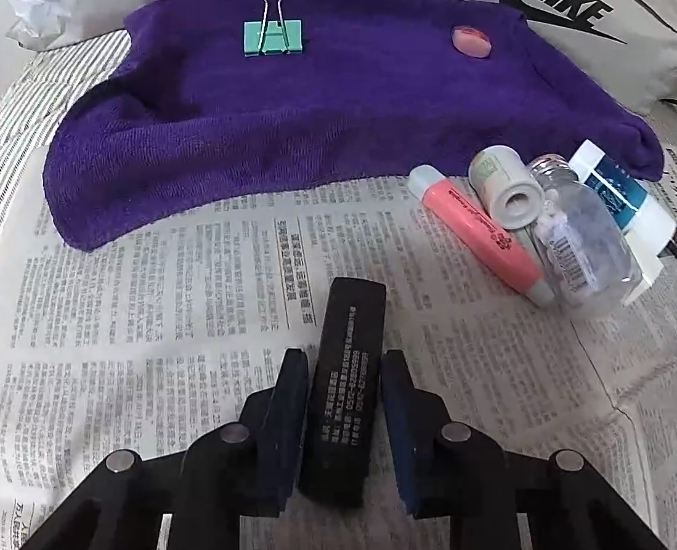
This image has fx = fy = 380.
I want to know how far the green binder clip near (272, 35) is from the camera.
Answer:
I'd estimate 22.5 cm.
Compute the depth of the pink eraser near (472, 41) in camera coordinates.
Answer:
Looks like 26.0 cm.
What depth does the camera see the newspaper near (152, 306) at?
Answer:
About 13.2 cm.
